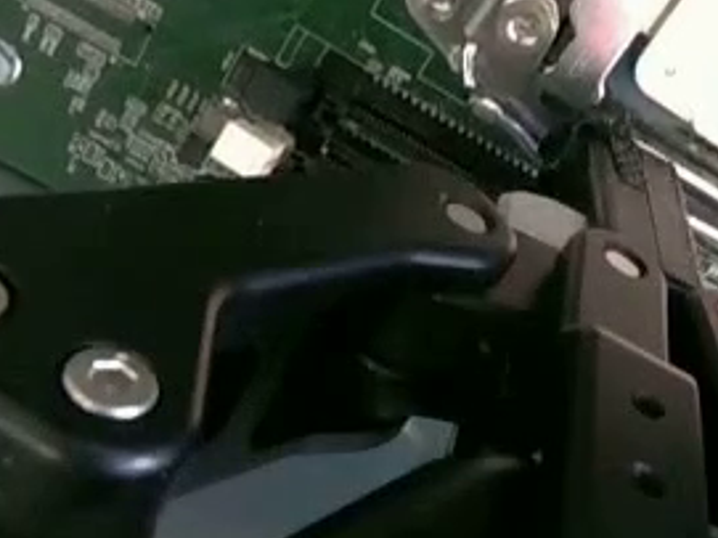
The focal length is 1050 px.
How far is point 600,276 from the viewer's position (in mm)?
113

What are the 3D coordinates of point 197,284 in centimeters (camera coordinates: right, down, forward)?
(-1.3, 0.1, 9.0)

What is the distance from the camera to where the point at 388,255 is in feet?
0.34

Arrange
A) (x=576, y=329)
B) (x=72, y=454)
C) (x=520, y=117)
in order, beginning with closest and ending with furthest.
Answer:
(x=72, y=454) < (x=576, y=329) < (x=520, y=117)

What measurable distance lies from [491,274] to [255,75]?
5.4cm

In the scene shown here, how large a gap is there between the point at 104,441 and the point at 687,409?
5.1 cm

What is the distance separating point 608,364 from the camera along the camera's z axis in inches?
3.74

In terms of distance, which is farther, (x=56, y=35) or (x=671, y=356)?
(x=56, y=35)

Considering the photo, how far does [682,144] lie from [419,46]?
43 millimetres

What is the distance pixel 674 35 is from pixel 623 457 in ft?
0.27

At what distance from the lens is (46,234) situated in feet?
0.29

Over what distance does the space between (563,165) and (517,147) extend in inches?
0.51

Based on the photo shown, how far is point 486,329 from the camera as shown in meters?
0.11

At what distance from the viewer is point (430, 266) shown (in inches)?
4.25

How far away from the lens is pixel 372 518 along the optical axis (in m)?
0.08

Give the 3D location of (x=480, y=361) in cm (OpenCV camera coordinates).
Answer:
(1.3, 1.0, 11.2)

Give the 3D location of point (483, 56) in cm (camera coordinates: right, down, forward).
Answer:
(1.9, -3.2, 15.6)

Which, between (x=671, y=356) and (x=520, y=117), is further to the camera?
(x=520, y=117)

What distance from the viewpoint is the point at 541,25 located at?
0.15 m

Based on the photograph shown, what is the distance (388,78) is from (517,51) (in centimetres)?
2.2

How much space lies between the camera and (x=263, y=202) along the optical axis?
0.10 m

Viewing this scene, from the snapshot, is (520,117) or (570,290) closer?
(570,290)

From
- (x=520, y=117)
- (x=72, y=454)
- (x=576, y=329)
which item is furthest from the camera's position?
(x=520, y=117)
